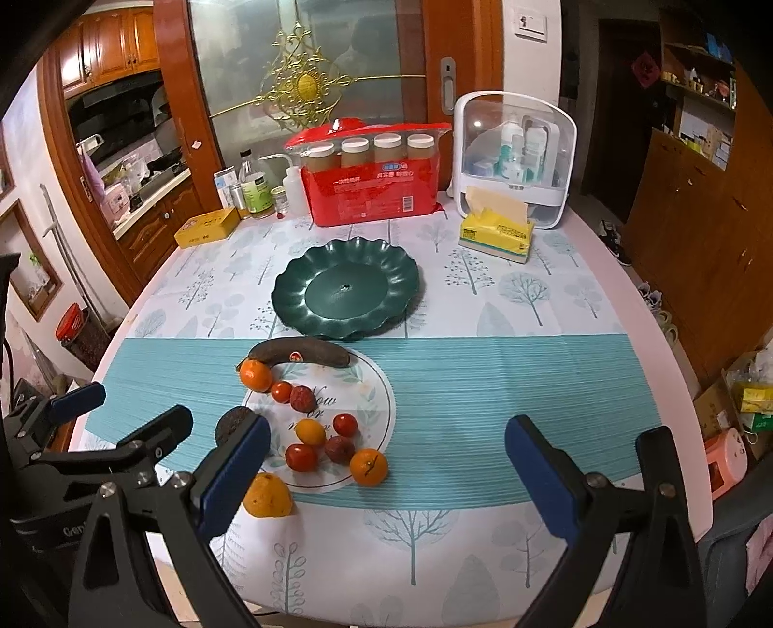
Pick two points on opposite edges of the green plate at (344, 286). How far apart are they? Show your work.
True size ≈ 24.0 cm
Edge pixels: (273, 304), (418, 270)
Size in the image = sqrt((418 - 273)^2 + (304 - 270)^2) = 149 px
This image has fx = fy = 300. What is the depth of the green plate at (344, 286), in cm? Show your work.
Depth = focal length * true size / size in the image = 300 * 24.0 / 149 = 48.3 cm
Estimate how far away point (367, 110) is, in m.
0.60
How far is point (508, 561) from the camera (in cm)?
21.6
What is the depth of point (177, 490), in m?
0.06
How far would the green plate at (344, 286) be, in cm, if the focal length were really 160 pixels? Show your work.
Depth = focal length * true size / size in the image = 160 * 24.0 / 149 = 25.8 cm
